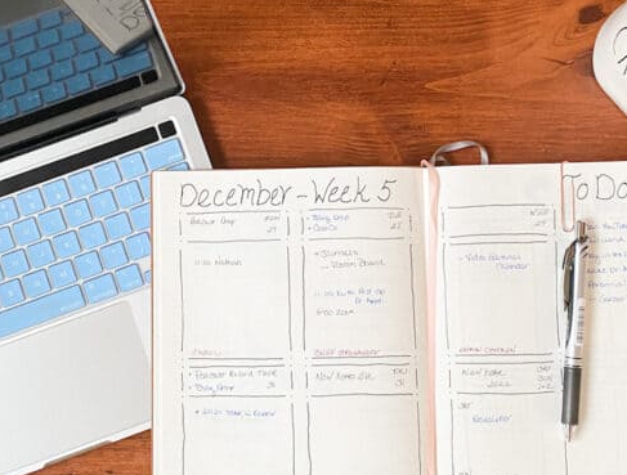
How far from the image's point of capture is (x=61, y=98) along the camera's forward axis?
638 millimetres

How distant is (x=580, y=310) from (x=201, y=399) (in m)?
0.27

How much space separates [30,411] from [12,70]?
0.25m

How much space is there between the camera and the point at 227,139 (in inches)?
25.5

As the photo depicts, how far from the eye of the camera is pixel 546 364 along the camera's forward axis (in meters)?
0.60

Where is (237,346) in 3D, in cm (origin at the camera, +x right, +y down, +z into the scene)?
(-5, 8, 61)

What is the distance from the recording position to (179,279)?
617mm

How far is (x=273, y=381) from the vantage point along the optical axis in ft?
2.00

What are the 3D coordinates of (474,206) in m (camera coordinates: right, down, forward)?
(0.12, -0.02, 0.61)

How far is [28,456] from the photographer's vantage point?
635 millimetres

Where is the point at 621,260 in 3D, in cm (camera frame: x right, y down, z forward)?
(22, 2, 60)

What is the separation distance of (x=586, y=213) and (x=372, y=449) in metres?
0.23

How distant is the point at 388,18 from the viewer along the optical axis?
65 centimetres

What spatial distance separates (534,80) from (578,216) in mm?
113

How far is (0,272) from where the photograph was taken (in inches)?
25.4

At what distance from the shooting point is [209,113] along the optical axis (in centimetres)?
65

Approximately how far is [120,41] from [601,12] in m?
0.36

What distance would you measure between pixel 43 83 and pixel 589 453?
48cm
